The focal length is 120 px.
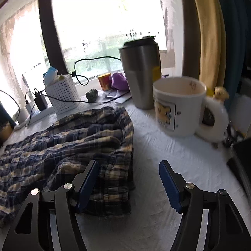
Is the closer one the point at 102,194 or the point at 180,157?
the point at 102,194

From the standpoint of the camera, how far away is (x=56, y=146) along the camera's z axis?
0.19m

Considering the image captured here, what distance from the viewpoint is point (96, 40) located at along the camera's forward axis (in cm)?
44.9

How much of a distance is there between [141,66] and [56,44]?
45.3 cm

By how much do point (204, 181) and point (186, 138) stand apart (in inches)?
3.42

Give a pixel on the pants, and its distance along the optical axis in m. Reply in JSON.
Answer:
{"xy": [68, 147], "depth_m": 0.167}

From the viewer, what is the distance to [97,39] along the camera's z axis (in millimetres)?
446

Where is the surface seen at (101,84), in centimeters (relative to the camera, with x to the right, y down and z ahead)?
(-9.9, -17.1, 46.9)

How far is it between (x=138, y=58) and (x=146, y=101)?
10.5 cm

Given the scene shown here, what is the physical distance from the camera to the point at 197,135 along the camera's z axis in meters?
0.19

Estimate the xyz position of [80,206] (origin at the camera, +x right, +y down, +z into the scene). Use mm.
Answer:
(-30, 53, 61)

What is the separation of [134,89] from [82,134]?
15.7 centimetres

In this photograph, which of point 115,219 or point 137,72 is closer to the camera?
point 115,219

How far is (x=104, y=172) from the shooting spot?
0.12m

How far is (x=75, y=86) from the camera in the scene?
1.613ft

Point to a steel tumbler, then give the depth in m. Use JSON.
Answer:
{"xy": [141, 75], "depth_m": 0.238}

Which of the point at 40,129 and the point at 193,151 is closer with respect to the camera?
the point at 193,151

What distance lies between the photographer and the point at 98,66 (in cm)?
52.6

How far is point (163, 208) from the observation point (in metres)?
0.11
